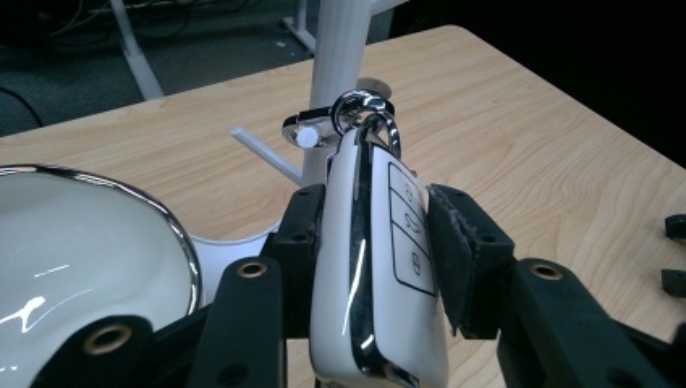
What distance separates the point at (x=647, y=177) from the camera (cm)? Format: JSON
=> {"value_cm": 39.1}
Which one is more in the foreground, the point at (x=84, y=62) or the point at (x=133, y=264)? Format: JSON
=> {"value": "point at (x=133, y=264)"}
Does the point at (x=563, y=369) fall at a range of less than 11 cm from the camera? Format: JSON
=> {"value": true}
i need the depth for the white stand post @ (x=337, y=76)
Answer in cm. Format: JSON
=> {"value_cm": 14.2}
Does the point at (x=533, y=282) fall at a range of less than 10 cm from the camera? Format: JSON
=> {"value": true}
Report the point-to-point distance between the white stand post @ (x=337, y=76) and the point at (x=84, y=62). Answer in cm. Format: JSON
=> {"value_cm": 166.8}
